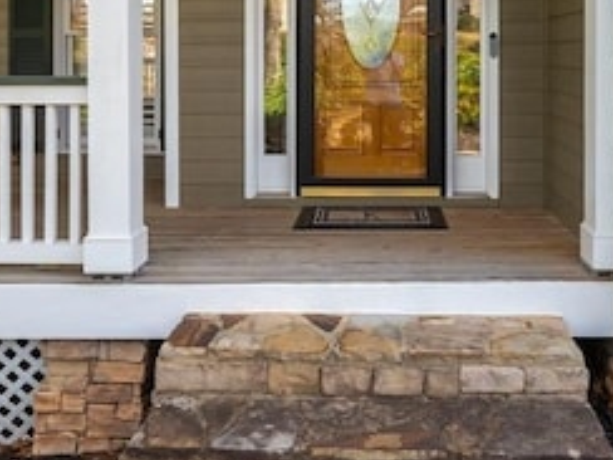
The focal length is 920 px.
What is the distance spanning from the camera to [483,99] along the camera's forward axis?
18.2 feet

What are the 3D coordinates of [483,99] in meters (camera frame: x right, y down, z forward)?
(1.09, -0.80, 5.54)

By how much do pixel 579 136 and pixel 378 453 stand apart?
232cm

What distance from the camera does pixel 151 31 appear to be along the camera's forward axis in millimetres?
6594

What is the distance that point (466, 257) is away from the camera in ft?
13.8

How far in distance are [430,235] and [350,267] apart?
82 centimetres

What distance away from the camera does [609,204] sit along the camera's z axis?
3.78 metres

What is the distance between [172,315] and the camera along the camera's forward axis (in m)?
3.87

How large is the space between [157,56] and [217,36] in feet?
3.88

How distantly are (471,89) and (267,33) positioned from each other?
130 centimetres

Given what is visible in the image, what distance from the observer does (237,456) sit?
3013 millimetres

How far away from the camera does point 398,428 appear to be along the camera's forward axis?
3.08 metres

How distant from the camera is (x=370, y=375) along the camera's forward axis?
3.36m

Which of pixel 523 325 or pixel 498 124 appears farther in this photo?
pixel 498 124

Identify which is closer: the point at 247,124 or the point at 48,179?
the point at 48,179

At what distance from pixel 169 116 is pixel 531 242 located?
7.85ft

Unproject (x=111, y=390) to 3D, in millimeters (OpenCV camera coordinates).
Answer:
(-804, 657, 3983)

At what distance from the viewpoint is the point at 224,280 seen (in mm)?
3908

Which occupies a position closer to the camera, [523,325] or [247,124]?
[523,325]

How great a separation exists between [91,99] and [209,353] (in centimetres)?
119

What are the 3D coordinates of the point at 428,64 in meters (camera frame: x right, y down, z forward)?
(0.75, -1.02, 5.54)
